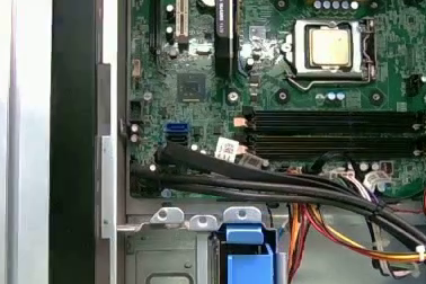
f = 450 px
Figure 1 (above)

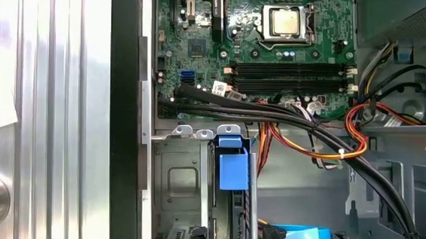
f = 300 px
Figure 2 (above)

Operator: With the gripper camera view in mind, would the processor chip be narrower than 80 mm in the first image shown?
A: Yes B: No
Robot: A
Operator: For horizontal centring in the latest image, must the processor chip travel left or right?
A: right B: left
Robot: B
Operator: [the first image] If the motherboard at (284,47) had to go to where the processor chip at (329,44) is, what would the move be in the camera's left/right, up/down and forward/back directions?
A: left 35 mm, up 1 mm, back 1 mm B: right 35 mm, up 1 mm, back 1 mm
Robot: B
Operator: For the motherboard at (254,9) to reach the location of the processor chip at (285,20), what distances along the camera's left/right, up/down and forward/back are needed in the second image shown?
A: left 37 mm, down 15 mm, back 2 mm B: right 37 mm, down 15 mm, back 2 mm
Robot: B
